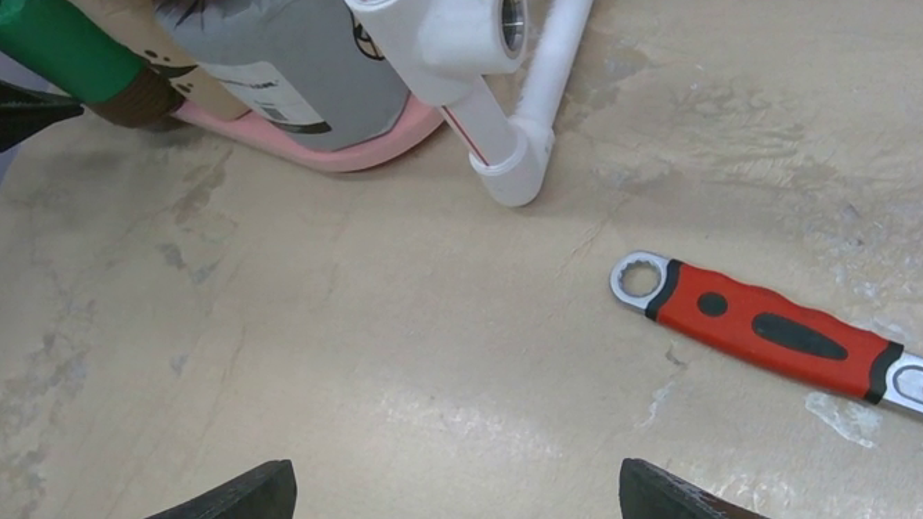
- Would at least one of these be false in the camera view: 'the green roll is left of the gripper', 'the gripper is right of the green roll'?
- no
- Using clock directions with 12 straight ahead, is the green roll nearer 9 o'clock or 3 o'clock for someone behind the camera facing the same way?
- 9 o'clock
